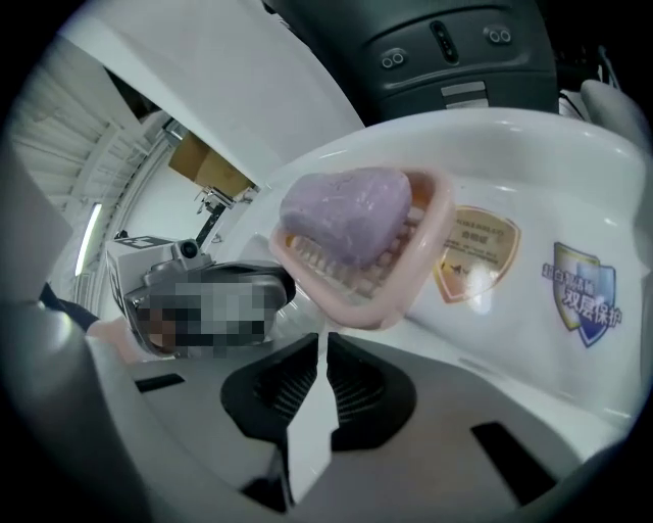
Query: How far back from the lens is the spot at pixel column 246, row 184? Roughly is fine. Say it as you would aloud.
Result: one thousand forty-six millimetres
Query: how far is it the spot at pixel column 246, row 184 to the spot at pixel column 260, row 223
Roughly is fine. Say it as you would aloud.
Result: one thousand one hundred fifteen millimetres
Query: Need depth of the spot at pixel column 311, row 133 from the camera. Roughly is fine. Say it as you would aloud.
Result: two hundred thirty-two millimetres
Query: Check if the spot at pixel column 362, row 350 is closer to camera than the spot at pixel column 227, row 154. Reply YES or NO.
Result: YES
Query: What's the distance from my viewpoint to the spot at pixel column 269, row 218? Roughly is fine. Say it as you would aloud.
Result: two hundred thirteen millimetres
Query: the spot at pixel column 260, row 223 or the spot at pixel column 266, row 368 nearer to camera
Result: the spot at pixel column 266, row 368
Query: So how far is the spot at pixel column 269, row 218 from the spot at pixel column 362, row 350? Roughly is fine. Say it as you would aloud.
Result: two hundred five millimetres
